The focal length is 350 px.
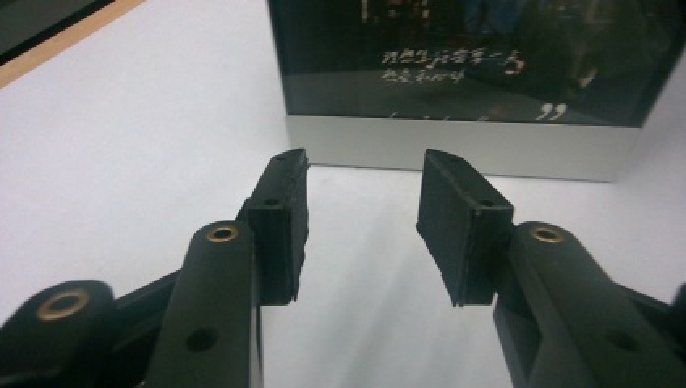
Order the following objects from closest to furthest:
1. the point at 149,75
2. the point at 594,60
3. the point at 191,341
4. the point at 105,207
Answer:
the point at 191,341, the point at 594,60, the point at 105,207, the point at 149,75

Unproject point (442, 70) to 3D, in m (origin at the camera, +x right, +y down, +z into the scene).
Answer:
(0.042, -0.053, 0.150)

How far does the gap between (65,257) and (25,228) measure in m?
0.038

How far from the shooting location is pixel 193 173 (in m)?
0.199

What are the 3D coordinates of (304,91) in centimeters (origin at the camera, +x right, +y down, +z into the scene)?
(-1.8, -4.8, 16.5)

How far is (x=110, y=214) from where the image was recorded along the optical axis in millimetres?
187

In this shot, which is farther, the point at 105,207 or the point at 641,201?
the point at 105,207

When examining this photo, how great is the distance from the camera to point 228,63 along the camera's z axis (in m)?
0.264

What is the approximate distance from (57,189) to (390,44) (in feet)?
0.668

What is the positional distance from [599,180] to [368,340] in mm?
133

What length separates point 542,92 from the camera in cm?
14.9

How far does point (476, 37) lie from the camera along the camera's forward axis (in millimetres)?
140

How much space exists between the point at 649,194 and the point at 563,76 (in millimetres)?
72

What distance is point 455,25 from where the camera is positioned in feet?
0.453

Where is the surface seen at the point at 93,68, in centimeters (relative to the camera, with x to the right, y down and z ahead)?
(-20.3, -10.2, 28.2)

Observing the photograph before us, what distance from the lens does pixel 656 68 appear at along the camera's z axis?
135 mm

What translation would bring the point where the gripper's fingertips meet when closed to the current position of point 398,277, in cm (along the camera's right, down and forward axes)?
(1.9, 4.0, 4.2)

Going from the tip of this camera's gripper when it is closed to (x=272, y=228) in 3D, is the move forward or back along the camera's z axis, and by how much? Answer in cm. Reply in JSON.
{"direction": "back", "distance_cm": 2.9}

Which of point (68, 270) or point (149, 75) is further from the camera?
point (149, 75)

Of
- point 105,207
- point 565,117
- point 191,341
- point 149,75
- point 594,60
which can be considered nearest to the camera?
point 191,341

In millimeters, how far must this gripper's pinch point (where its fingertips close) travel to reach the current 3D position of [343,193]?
72

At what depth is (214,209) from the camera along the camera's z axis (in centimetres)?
18.2

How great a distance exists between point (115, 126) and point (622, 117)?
284 mm

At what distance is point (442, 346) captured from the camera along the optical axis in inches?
5.17

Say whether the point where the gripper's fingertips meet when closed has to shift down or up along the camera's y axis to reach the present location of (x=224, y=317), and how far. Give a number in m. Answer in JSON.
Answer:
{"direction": "down", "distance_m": 0.024}

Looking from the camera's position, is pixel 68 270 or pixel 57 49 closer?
pixel 68 270

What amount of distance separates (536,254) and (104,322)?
3.02 inches
